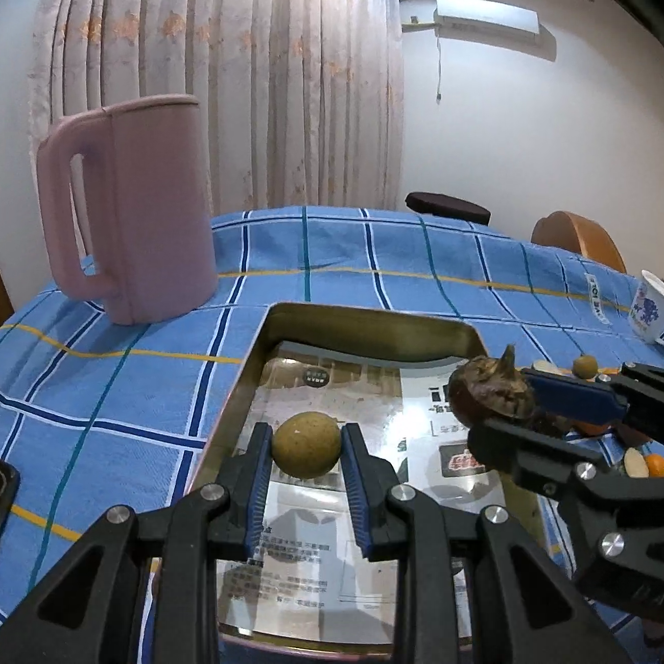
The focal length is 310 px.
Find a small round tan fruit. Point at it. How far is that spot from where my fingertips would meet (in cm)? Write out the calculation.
Where the fingertips would meet: pixel (302, 433), depth: about 13.1 cm
Small round tan fruit: pixel (307, 441), depth: about 10.5 cm
Forward = object depth - fingertip depth = 10.5 - 13.1 = -2.6 cm
Right of the fingertips: about 0.2 cm
Down from the fingertips: about -0.4 cm
Distance = sqrt(forward^2 + right^2 + down^2) = sqrt((-2.6)^2 + 0.2^2 + (-0.4)^2) = 2.6 cm
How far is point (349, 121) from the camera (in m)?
1.460
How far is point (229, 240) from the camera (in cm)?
37.9
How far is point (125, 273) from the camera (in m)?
0.245
